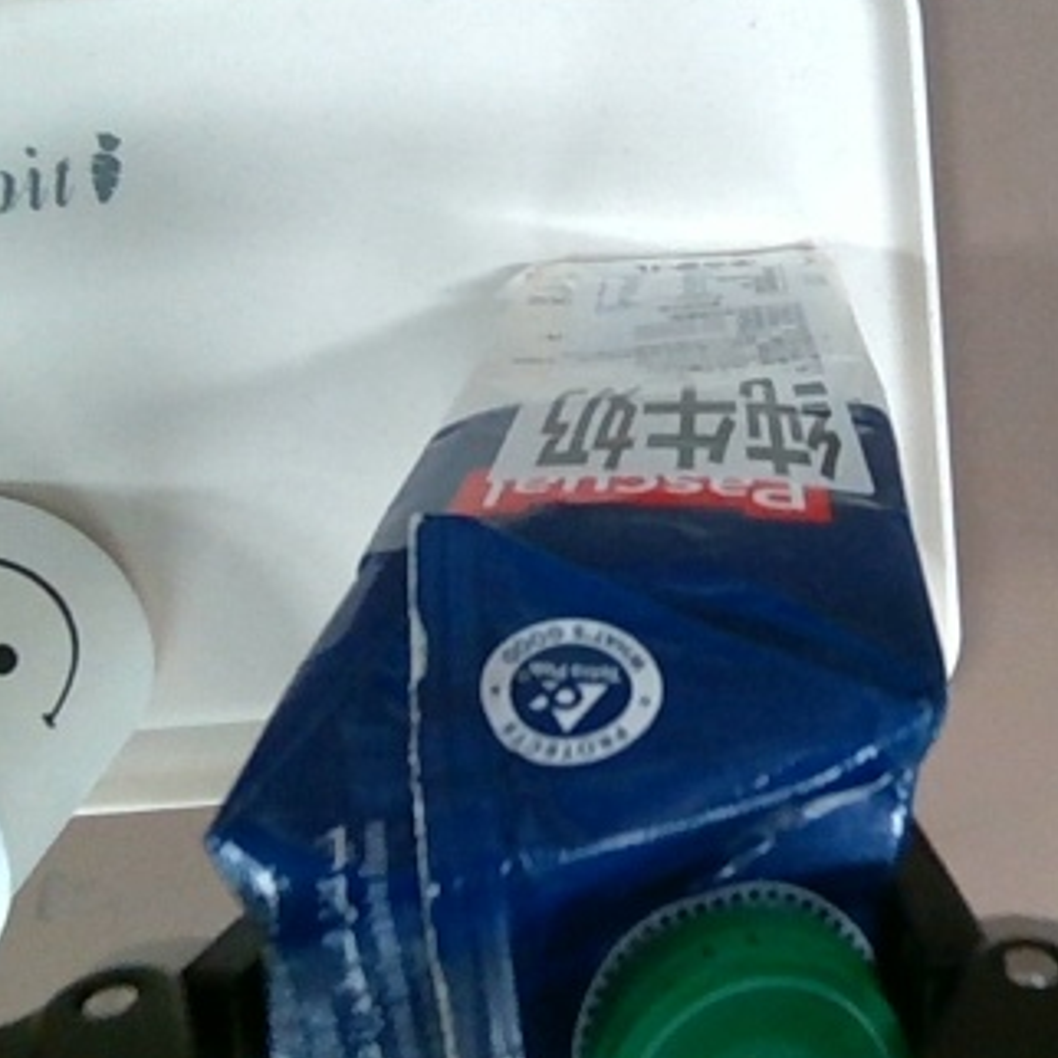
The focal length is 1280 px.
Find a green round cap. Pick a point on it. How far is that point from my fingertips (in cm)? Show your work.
Where the fingertips would meet: at (627, 839), depth ≈ 16.4 cm
Green round cap: at (744, 1036), depth ≈ 10.9 cm
Ahead = object depth - fingertip depth = 10.9 - 16.4 = -5.5 cm
Right of the fingertips ≈ 1.4 cm
Down from the fingertips ≈ -0.3 cm
Straight-line distance = sqrt(ahead^2 + right^2 + down^2) = sqrt((-5.5)^2 + 1.4^2 + (-0.3)^2) = 5.7 cm
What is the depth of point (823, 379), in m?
0.213
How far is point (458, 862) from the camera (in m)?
0.113
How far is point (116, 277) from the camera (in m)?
0.310
